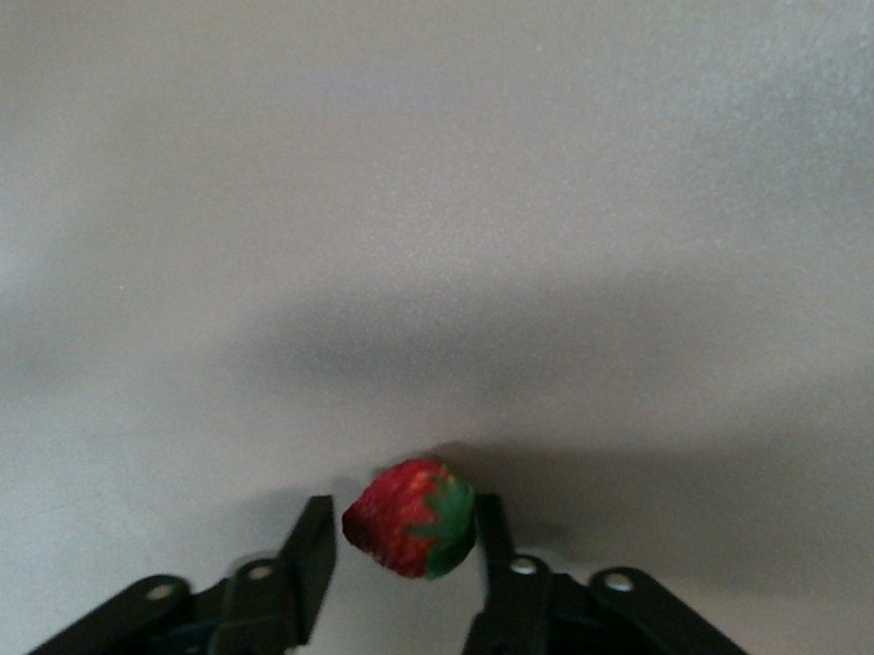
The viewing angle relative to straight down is 25 degrees.
